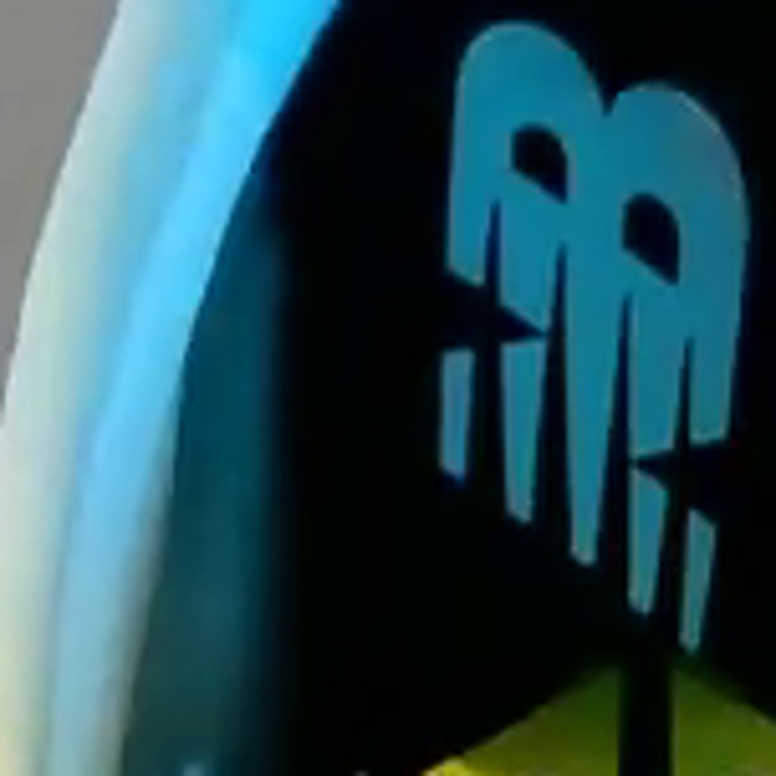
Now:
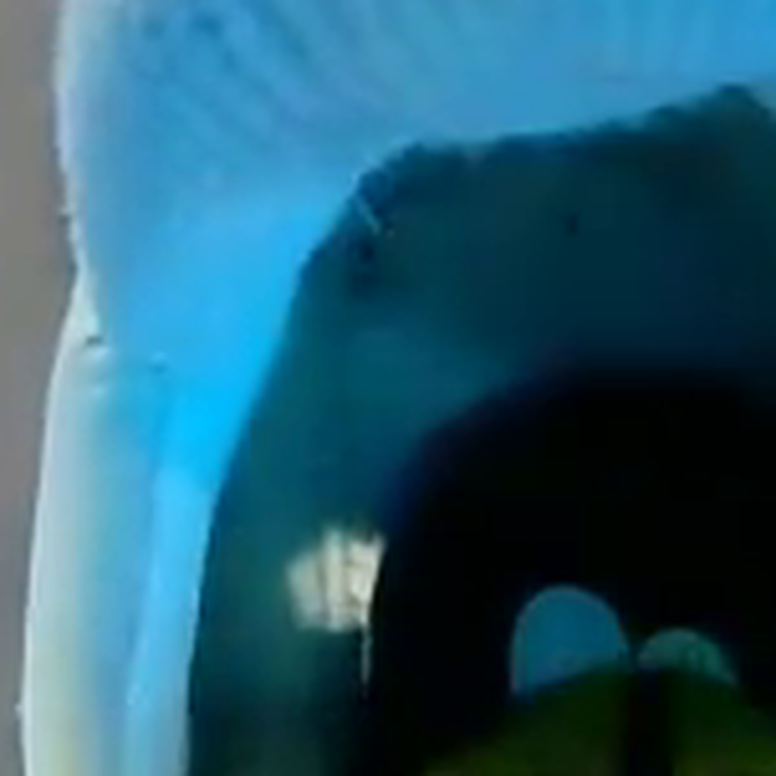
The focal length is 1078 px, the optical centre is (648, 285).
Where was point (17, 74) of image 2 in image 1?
out of view
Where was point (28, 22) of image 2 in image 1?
out of view
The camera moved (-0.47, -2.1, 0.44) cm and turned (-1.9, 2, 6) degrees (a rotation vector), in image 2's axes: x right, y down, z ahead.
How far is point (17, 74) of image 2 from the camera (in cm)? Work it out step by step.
Same point in image 1: out of view, so can't triangulate
Depth ≈ 12.7 cm
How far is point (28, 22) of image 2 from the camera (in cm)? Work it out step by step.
Same point in image 1: out of view, so can't triangulate
Depth ≈ 12.7 cm
